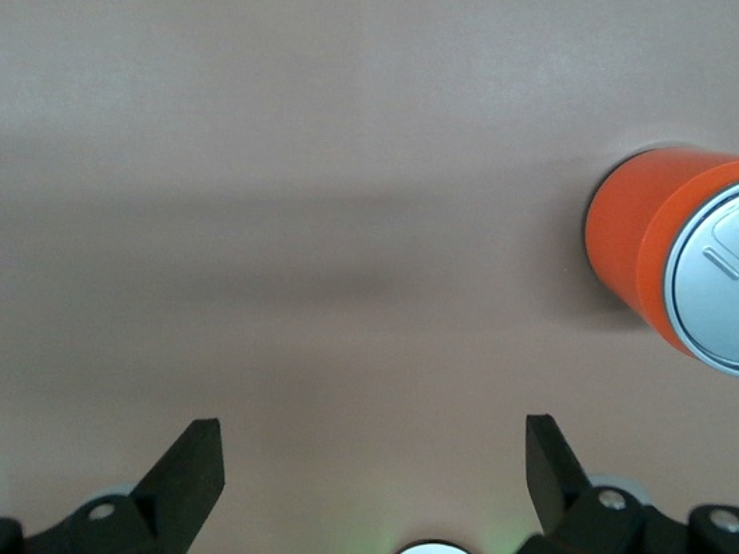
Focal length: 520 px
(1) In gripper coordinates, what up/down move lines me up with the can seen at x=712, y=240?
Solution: 29 mm up
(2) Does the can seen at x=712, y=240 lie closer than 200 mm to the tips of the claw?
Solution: No
